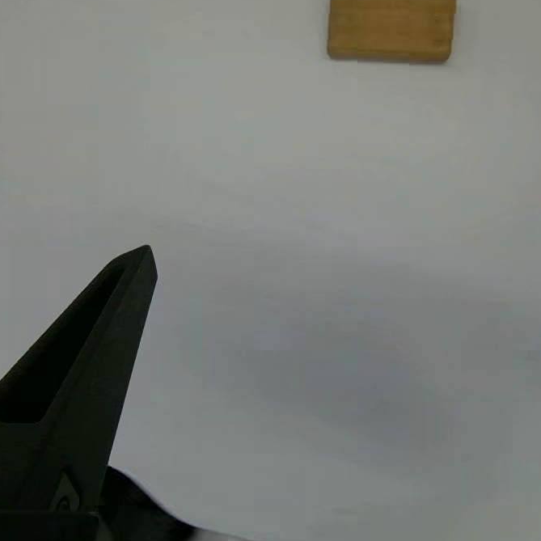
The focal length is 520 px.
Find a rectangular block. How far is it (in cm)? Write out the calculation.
Position in the image: (390, 23)
Edge pixels: (329, 21), (453, 26)
Apparent size = √((453 − 329)² + (26 − 21)²) = 124 px
Real size ≈ 6.9 cm
Depth = focal length × real size / apparent size = 520 × 6.9 / 124 = 28.9 cm
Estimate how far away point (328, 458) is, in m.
0.341
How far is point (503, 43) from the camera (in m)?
0.306
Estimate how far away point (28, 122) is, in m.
0.331
